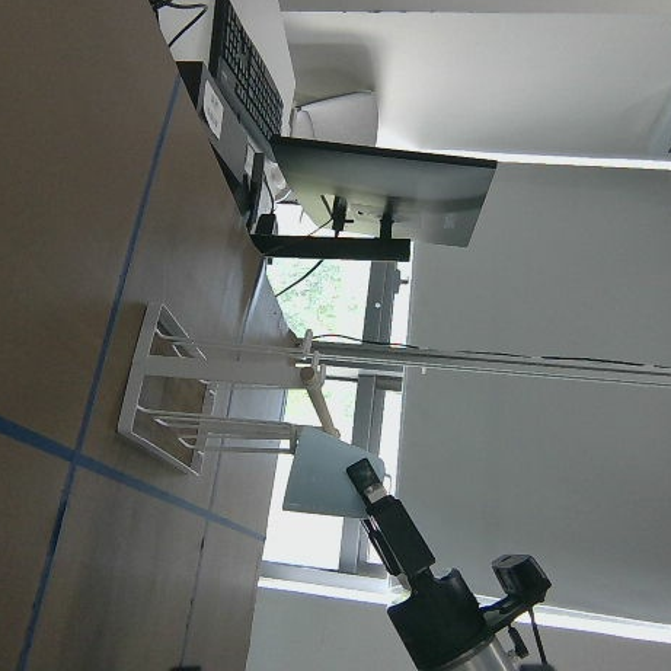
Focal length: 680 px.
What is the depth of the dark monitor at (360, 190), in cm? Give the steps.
Physical size ~ 31.2 cm
Endpoints: (287, 182), (482, 204)
Size in the image = sqrt((482 - 287)**2 + (204 - 182)**2) = 196 px
Depth = focal length * physical size / size in the image = 680 * 31.2 / 196 = 108.2 cm
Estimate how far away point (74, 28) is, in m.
0.495
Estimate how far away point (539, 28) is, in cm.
214.1
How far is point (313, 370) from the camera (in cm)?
60.9
